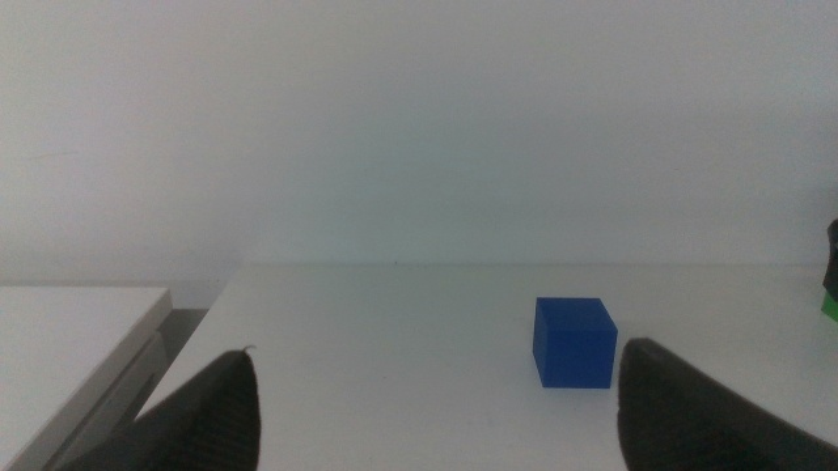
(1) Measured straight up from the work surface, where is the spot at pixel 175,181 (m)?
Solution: 0.093 m
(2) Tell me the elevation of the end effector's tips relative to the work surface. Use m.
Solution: 0.206 m
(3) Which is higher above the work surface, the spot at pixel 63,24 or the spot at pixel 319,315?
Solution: the spot at pixel 63,24
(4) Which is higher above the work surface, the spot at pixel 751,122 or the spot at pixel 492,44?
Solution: the spot at pixel 492,44
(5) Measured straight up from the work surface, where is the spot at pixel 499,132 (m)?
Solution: 0.146 m
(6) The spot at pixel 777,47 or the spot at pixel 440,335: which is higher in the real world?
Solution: the spot at pixel 777,47
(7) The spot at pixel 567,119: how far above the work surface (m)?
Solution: 0.159 m
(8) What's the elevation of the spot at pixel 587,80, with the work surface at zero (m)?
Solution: 0.197 m
